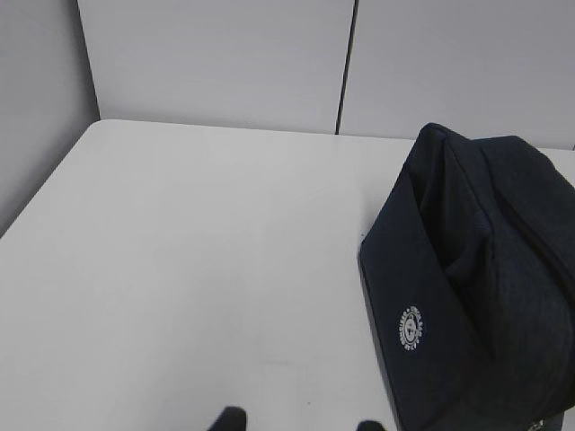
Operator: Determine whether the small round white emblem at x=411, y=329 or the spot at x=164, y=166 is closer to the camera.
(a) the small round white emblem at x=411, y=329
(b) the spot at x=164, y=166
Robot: a
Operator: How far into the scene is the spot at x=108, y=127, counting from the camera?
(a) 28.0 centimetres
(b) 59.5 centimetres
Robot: b
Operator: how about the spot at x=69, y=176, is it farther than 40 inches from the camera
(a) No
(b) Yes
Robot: a
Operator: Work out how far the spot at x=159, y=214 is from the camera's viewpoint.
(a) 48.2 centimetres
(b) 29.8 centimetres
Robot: a
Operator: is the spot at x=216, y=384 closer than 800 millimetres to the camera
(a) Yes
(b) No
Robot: a
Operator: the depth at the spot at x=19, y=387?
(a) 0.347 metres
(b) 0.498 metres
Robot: a
